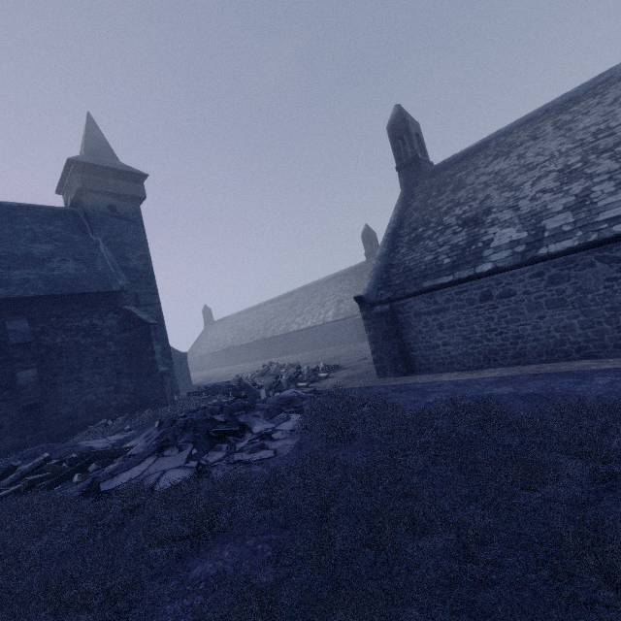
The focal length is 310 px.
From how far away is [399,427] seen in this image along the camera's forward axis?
17.8 feet

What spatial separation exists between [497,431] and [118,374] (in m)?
16.9

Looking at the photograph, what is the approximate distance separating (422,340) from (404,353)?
85cm

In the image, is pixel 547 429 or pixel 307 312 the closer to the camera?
pixel 547 429

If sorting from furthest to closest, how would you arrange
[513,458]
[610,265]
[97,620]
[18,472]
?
[18,472], [610,265], [513,458], [97,620]

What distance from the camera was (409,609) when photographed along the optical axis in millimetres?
2238

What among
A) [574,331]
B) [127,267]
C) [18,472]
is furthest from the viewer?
[127,267]

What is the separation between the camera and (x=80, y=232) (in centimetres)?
1822

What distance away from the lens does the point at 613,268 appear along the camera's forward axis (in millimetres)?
7473

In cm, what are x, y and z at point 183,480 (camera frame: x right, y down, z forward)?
(-215, 290, 528)

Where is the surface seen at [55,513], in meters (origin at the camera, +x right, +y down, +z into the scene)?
(-4.43, 3.53, 5.40)

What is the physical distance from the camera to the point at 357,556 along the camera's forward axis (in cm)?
287

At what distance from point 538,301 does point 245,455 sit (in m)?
8.62

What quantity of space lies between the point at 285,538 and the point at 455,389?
6.00 meters

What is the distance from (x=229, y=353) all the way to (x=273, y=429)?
43.6 metres

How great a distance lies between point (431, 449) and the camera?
433 cm

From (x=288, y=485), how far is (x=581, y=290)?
855 centimetres

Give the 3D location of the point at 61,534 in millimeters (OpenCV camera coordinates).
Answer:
(-3901, 3506, 4867)

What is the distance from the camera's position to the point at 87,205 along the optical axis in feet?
61.3

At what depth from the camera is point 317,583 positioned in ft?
8.41

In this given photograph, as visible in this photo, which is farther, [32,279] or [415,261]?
[32,279]

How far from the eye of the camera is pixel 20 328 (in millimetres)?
13328

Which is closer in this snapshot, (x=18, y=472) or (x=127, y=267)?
(x=18, y=472)
